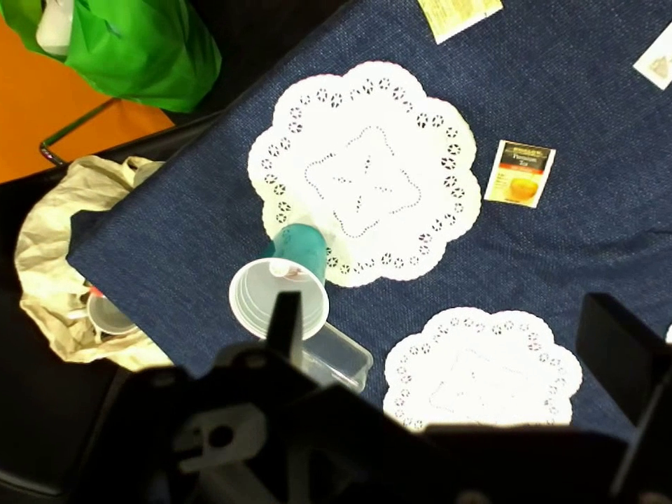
Looking at this photo, what's the depth of the paper bag at column 48, row 260, in millimeters? -> ~767 mm
Depth estimate for the orange marker at column 293, row 275, please. Measure in millimeters. -> ~519 mm
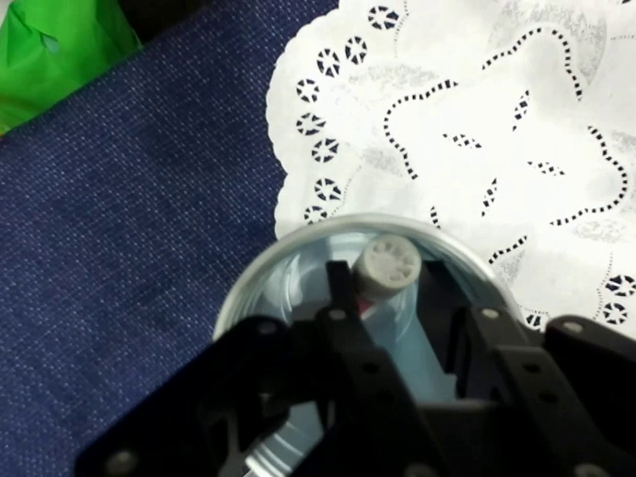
Looking at this photo, what's the depth of the orange marker at column 390, row 265, in millimeters? -> ~162 mm
Depth estimate for the spot at column 401, row 63, please. Measure in millimeters. -> ~250 mm
